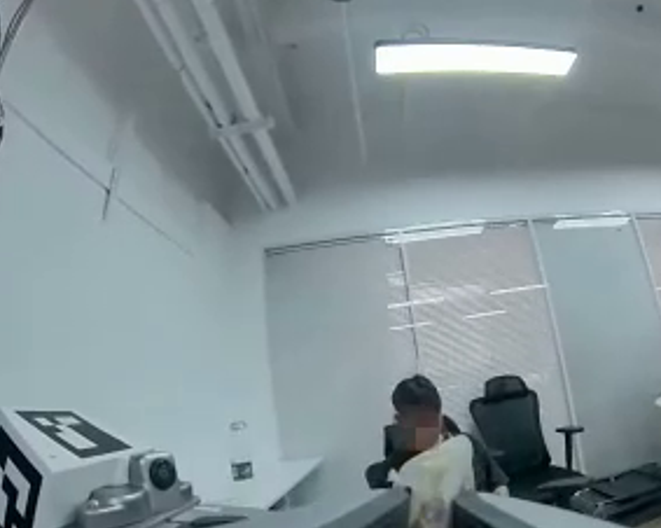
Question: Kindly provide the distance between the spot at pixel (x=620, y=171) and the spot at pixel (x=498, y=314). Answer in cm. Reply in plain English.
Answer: Going straight from the spot at pixel (x=620, y=171) to the spot at pixel (x=498, y=314) covers 205.0 cm.

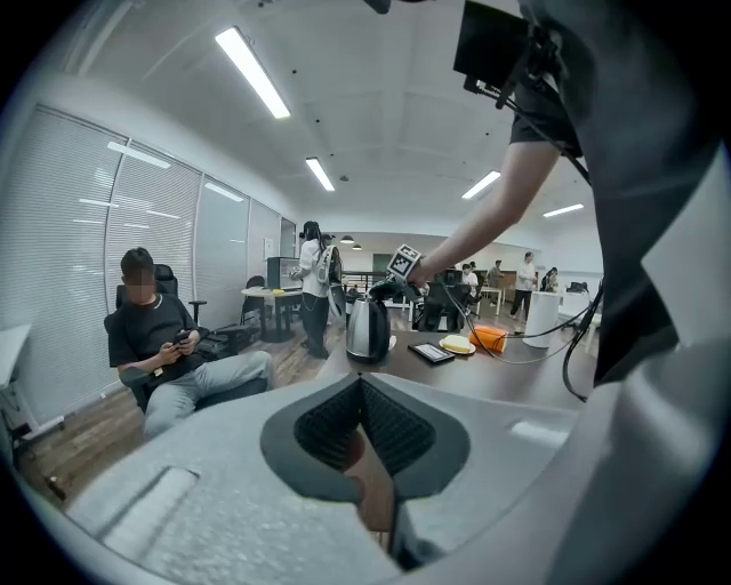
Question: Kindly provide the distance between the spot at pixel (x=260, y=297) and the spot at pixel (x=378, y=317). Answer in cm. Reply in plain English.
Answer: Going straight from the spot at pixel (x=260, y=297) to the spot at pixel (x=378, y=317) covers 261.6 cm.

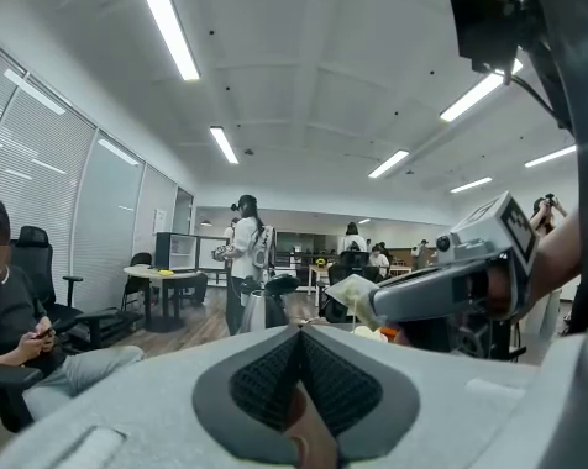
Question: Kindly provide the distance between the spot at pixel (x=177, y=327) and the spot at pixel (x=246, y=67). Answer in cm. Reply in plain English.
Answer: Going straight from the spot at pixel (x=177, y=327) to the spot at pixel (x=246, y=67) covers 389.9 cm.

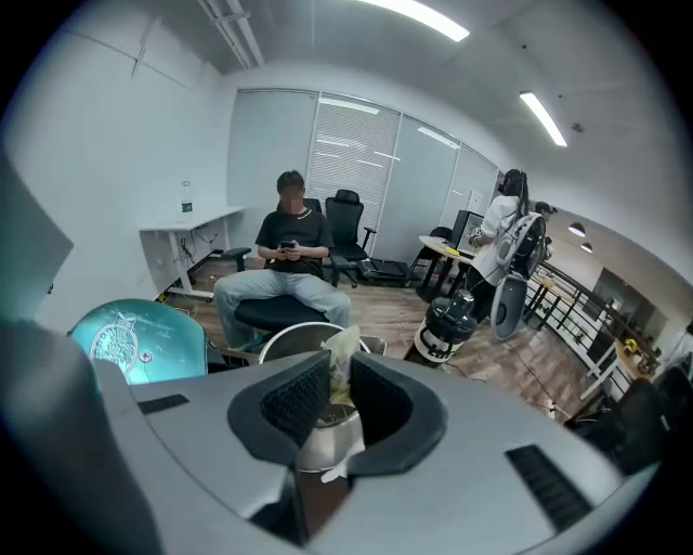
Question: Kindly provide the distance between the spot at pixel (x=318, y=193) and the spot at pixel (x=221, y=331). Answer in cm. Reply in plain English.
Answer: Going straight from the spot at pixel (x=318, y=193) to the spot at pixel (x=221, y=331) covers 196.7 cm.

